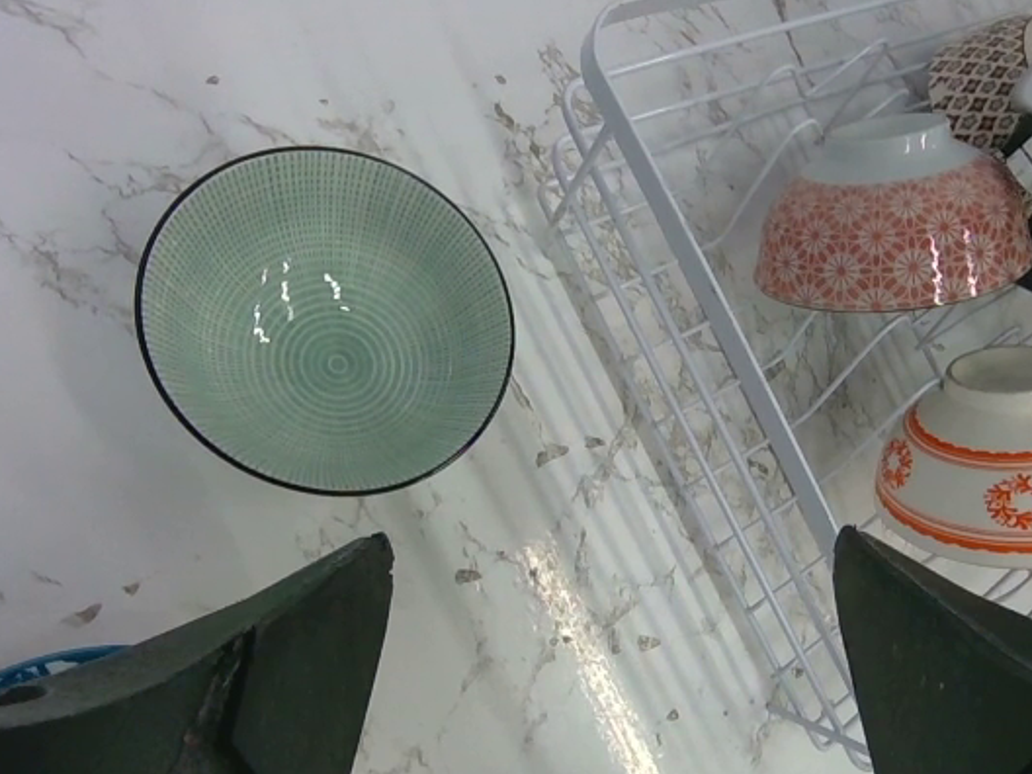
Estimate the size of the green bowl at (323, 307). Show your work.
True span ~ 11.2 cm
Edge pixels: (144, 260), (507, 381)
Span in pixels = sqrt((507 - 144)**2 + (381 - 260)**2) = 383 px
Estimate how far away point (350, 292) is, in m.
0.285
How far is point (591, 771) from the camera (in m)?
0.312
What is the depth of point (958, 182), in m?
0.283
